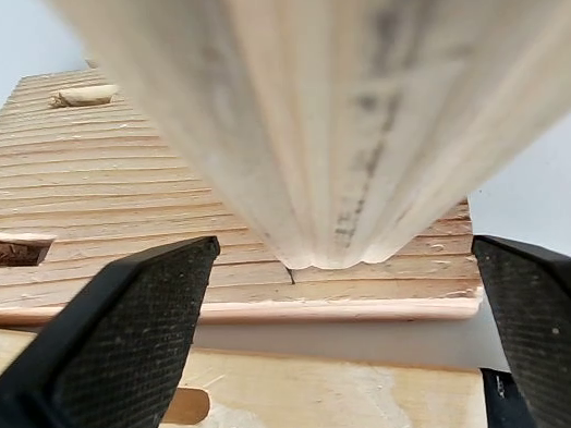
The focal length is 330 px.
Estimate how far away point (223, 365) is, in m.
0.111
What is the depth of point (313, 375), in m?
0.107
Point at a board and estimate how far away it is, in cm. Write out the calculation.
Location: (287, 407)
Endpoints: (210, 405), (484, 405)
Apparent span = 484 - 210 = 274 px
Real span ~ 8.6 cm
Depth = focal length * real span / apparent span = 330 * 8.6 / 274 = 10.4 cm
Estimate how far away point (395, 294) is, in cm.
11.2
